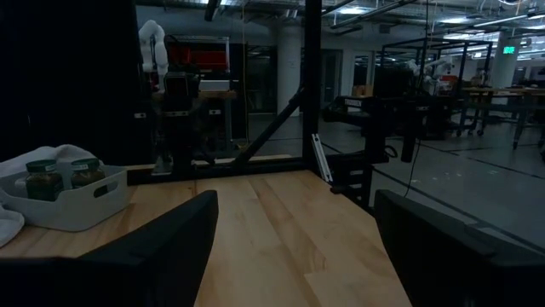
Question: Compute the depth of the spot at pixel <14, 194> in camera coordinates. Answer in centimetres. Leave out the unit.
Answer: 52.3

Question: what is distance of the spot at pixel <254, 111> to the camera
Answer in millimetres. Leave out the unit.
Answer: 5005

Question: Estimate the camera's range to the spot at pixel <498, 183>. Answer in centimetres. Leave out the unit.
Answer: 286.2

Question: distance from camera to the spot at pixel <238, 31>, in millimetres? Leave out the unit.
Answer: 5005

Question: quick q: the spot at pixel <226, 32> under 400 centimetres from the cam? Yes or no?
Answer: No.

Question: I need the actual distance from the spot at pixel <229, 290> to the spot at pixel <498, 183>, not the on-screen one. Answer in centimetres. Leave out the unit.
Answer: 348.1

